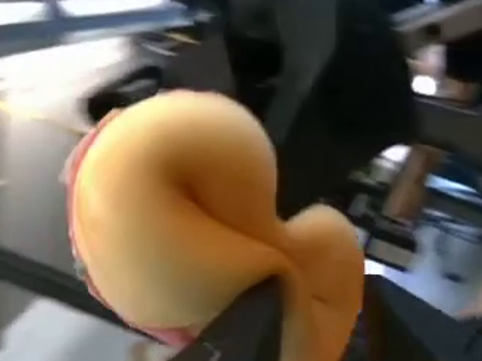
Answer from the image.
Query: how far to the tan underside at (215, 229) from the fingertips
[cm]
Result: approximately 3.1 cm
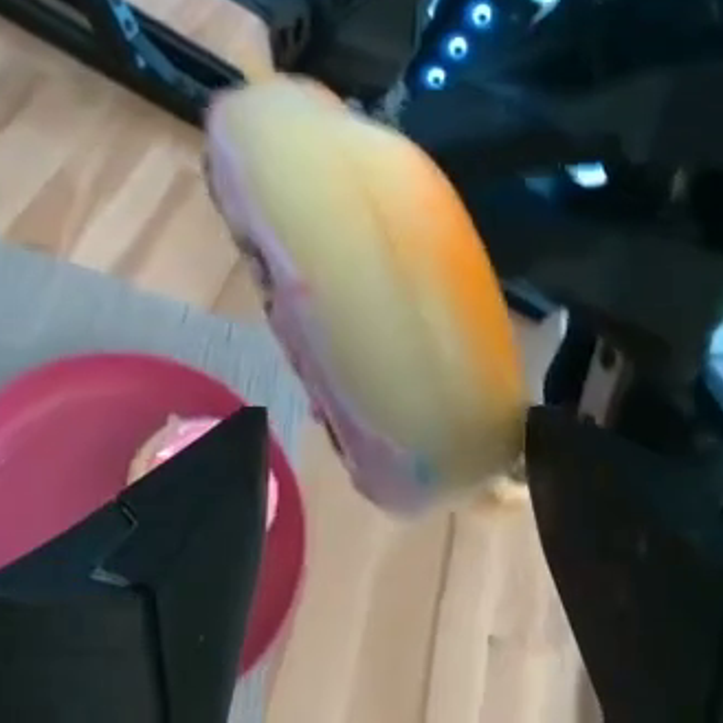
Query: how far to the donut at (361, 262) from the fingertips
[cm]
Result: approximately 2.9 cm
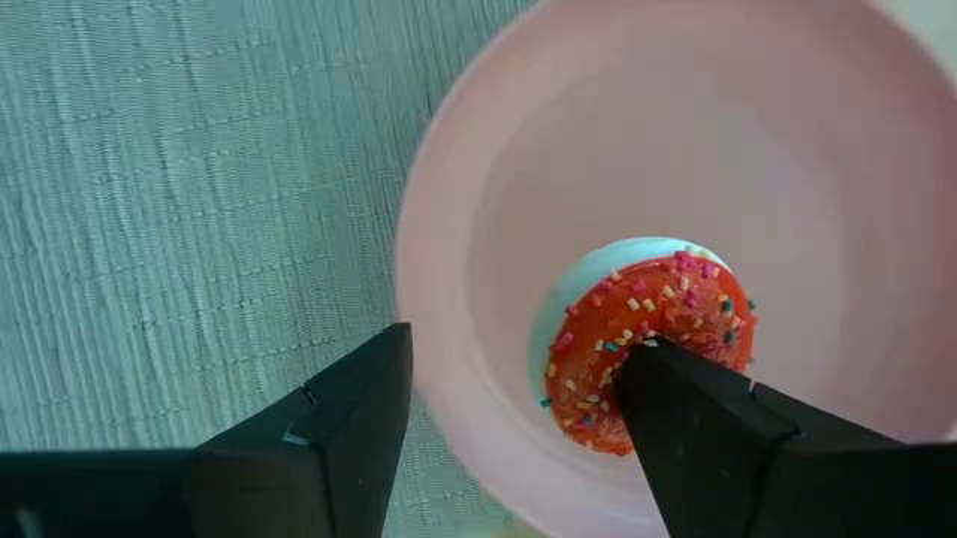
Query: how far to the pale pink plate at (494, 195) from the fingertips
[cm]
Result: approximately 6.8 cm
